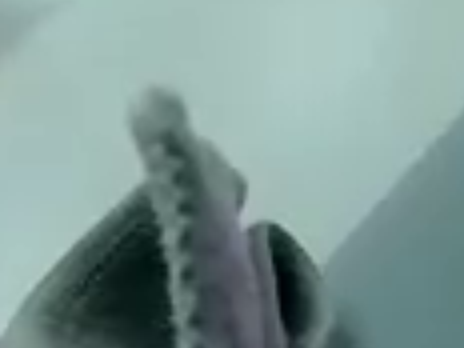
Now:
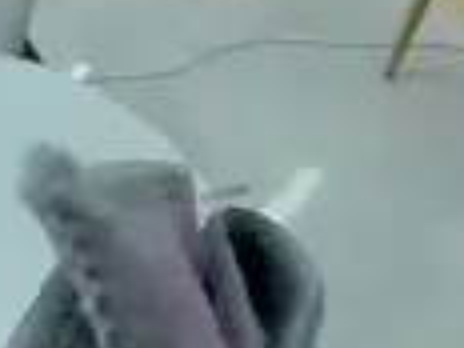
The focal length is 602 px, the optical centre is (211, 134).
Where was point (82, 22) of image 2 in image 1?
out of view
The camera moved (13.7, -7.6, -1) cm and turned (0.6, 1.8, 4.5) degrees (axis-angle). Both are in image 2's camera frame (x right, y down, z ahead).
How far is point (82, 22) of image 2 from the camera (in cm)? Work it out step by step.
In image 1: out of view, so can't triangulate
Depth by eye: about 155.5 cm
